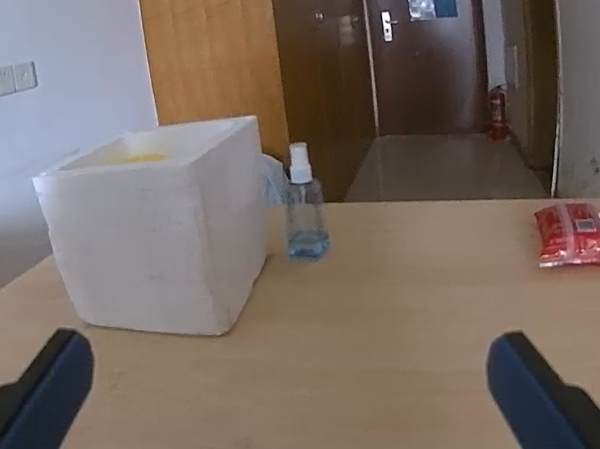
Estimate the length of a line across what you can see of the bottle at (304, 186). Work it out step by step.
True span ≈ 12.8 cm
Edges: (301, 142), (310, 259)
Span in pixels = √((310 - 301)² + (259 - 142)²) = 117 px
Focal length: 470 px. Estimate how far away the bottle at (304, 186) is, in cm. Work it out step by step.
Distance = focal length · true span / span in pixels = 470 · 12.8 / 117 = 51.4 cm
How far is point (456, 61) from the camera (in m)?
3.753
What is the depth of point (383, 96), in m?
4.034
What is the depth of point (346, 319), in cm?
39.9
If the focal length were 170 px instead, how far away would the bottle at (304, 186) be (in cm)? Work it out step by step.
Distance = focal length · true span / span in pixels = 170 · 12.8 / 117 = 18.6 cm
